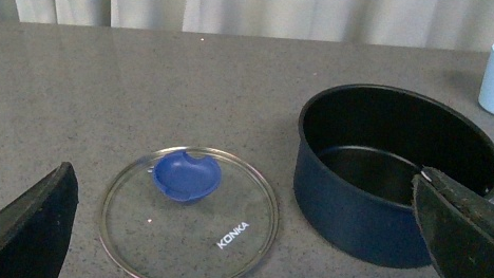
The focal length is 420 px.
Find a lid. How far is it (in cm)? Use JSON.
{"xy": [188, 218], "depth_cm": 39.6}
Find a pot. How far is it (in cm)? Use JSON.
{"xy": [394, 170], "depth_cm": 45.1}
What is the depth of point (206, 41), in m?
0.724
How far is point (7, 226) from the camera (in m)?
0.076
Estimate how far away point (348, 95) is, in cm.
44.5
